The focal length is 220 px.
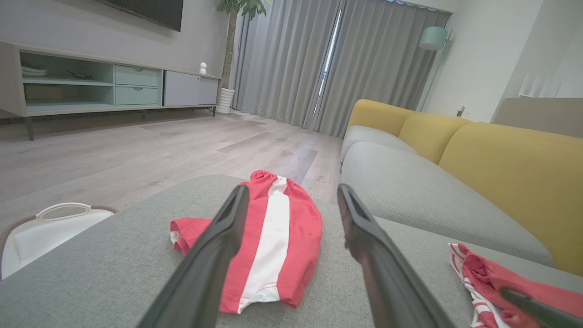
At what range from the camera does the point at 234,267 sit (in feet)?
0.763

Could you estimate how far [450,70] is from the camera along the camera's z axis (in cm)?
251.2

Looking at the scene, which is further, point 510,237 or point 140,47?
point 140,47

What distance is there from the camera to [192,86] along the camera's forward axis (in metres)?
2.338

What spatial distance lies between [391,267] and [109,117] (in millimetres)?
2498

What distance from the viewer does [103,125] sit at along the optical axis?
1.672 metres

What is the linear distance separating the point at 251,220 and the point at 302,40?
3.793 metres

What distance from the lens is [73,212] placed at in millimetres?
600

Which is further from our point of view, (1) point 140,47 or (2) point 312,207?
(1) point 140,47

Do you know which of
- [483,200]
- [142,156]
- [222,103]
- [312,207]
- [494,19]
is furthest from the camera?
[222,103]

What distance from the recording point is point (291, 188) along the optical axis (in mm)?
445

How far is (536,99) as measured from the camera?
1236 millimetres

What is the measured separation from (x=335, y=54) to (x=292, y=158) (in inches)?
89.61

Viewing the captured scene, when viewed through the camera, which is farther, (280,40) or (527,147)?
(280,40)

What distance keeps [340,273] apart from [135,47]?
8.501 ft

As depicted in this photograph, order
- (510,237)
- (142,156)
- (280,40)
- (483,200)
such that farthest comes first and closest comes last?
1. (280,40)
2. (142,156)
3. (483,200)
4. (510,237)

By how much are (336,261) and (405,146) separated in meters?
1.814

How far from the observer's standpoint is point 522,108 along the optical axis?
1.328 meters

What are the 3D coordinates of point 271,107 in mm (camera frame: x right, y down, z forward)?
(-351, -1146, 3802)

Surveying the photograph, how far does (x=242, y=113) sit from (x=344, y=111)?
1671 mm

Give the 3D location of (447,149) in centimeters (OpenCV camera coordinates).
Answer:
(105.1, -17.0, 148.8)

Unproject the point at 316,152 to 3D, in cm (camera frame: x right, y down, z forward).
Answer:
(25.8, -23.0, 239.7)

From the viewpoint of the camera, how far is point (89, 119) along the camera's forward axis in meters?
1.736
